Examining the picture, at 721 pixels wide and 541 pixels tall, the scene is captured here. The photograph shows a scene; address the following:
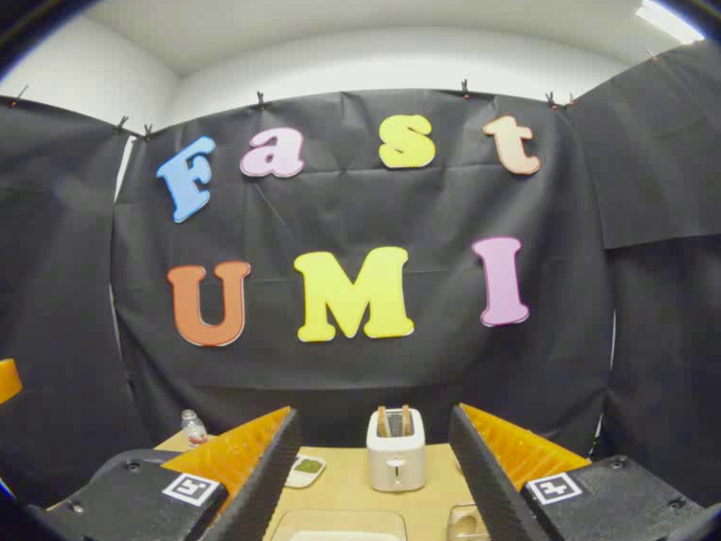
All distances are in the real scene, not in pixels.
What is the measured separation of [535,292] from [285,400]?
38.66 inches

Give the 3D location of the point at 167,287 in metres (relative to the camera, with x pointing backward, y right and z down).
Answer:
(-1.011, -0.737, 0.059)

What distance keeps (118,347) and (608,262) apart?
205.9 centimetres

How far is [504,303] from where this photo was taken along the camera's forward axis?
0.974 m

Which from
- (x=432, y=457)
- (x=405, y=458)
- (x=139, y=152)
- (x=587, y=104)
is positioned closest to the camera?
(x=405, y=458)

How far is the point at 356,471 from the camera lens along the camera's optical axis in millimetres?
649

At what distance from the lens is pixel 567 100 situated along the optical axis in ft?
3.485

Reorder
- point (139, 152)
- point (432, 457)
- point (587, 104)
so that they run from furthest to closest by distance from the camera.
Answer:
point (139, 152) → point (587, 104) → point (432, 457)

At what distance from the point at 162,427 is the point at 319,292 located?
990 millimetres

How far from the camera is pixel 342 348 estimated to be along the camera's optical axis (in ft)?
3.248

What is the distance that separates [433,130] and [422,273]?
0.675m

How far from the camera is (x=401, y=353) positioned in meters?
0.975

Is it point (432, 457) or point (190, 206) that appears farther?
point (190, 206)

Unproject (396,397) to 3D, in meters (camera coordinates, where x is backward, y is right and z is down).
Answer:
(-0.945, 0.117, 0.477)

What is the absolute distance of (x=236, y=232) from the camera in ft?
3.369

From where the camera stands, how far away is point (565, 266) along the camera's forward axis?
0.966m

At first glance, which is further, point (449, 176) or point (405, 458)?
point (449, 176)

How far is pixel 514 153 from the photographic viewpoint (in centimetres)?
105.8

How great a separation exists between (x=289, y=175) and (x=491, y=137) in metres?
0.825

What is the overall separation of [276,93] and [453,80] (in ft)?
2.720

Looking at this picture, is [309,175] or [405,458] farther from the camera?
[309,175]

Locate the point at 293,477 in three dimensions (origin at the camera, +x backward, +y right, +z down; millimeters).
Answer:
(-599, -178, 585)

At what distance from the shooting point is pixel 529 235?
98.6cm
